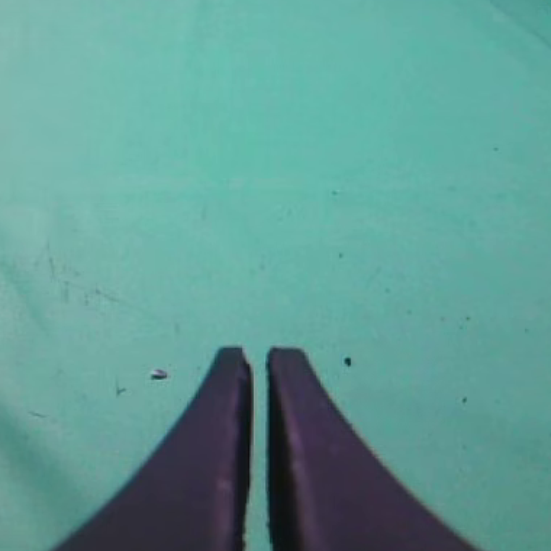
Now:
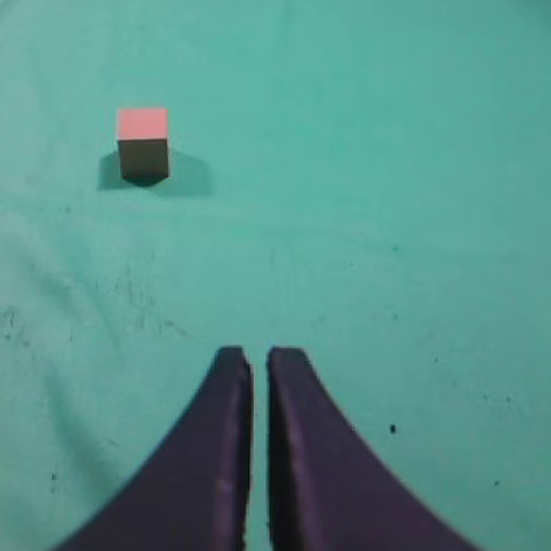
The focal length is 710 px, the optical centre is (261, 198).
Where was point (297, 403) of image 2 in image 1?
on the gripper
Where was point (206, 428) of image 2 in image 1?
on the gripper
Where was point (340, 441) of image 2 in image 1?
on the gripper
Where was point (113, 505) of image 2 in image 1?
on the gripper
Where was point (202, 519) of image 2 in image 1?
on the gripper
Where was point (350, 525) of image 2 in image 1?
on the gripper
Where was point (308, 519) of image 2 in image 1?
on the gripper
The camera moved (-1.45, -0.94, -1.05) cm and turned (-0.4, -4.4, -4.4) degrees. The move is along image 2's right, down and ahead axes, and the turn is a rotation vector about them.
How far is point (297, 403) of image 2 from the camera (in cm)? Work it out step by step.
Match in image 1: it moves with the camera, so can't triangulate
Depth by eye ≈ 9.4 cm
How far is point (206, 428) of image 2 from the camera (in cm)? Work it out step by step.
Match in image 1: it moves with the camera, so can't triangulate
Depth by eye ≈ 8.8 cm
